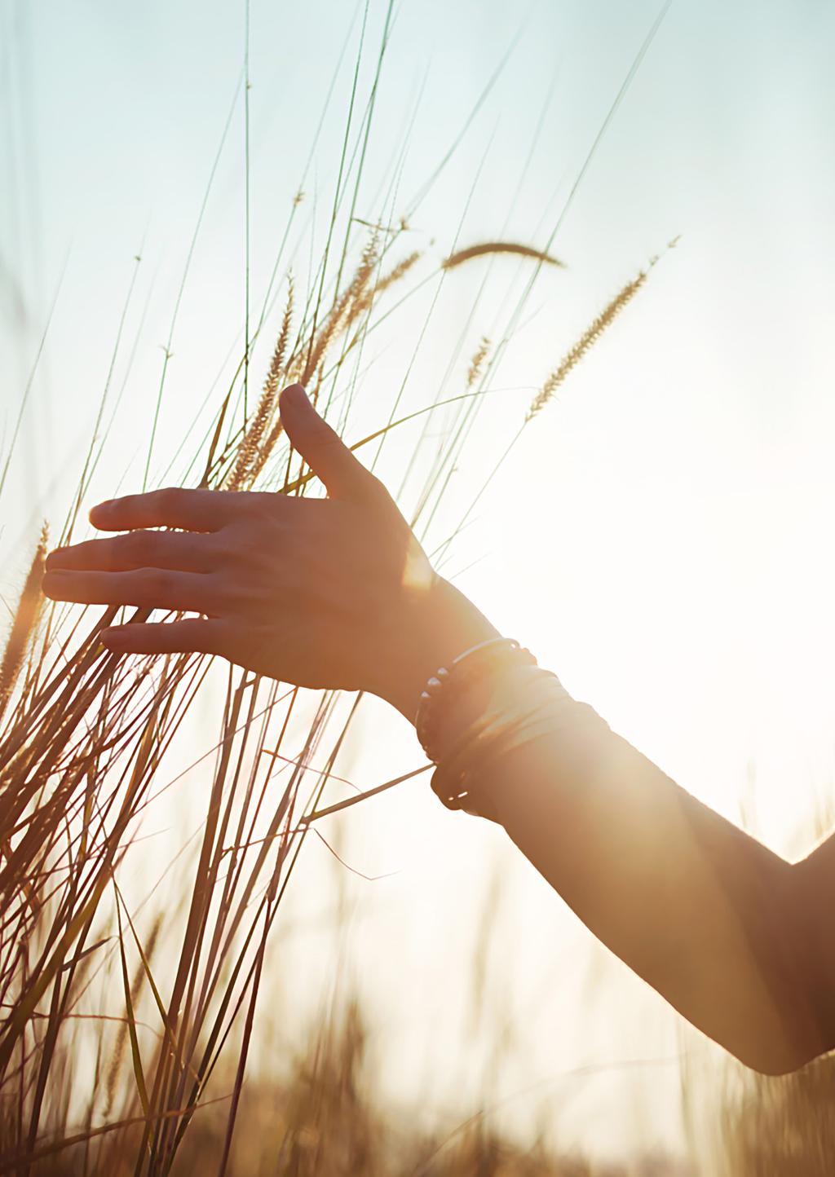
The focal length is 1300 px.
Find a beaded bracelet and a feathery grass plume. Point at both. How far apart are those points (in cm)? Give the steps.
Beaded bracelet: at (500, 736), depth ~ 48.6 cm
Feathery grass plume: at (264, 410), depth ~ 56.0 cm
Gap across the image ~ 16.4 cm
Depth gap = 56.0 - 48.6 = 7.4 cm
Distance = sqrt(gap across the image**2 + depth gap**2) = sqrt(16.4**2 + 7.4**2) = 18.0 cm
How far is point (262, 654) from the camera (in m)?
0.503
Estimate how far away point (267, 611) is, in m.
0.504
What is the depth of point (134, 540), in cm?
50.1
